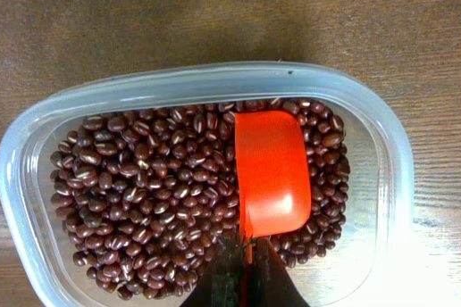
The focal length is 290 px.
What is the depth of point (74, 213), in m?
0.130
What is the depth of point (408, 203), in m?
0.107
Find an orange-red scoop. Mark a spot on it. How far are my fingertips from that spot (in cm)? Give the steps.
Where the fingertips would meet: at (250, 252), depth ≈ 9.5 cm
Orange-red scoop: at (270, 146), depth ≈ 12.1 cm
Ahead = object depth − fingertip depth = 12.1 − 9.5 = 2.6 cm
Right of the fingertips ≈ 0.8 cm
Down from the fingertips ≈ -3.4 cm
Distance = √(ahead² + right² + down²) = √(2.6² + 0.8² + (-3.4)²) = 4.4 cm
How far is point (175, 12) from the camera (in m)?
0.164
